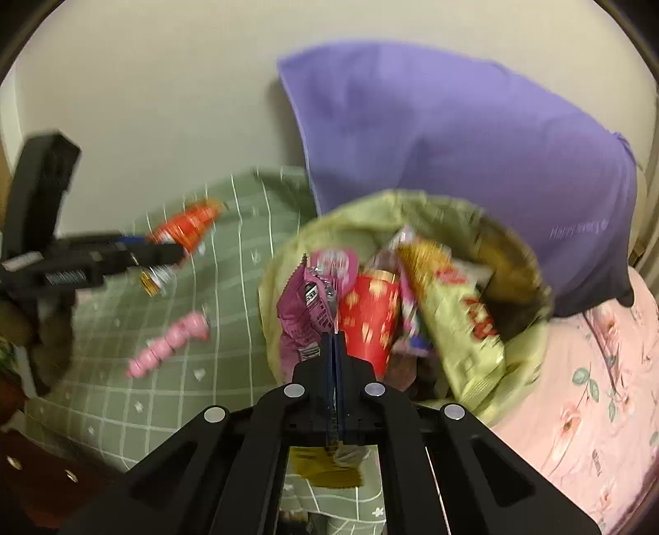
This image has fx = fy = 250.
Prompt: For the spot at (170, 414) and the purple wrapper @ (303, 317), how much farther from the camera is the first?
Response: 6.7 centimeters

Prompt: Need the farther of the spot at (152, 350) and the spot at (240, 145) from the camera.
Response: the spot at (240, 145)

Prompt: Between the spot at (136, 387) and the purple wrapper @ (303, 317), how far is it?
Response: 26.7 centimeters

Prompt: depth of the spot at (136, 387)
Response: 22.3 centimeters

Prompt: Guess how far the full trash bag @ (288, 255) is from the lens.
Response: 21.7 centimeters

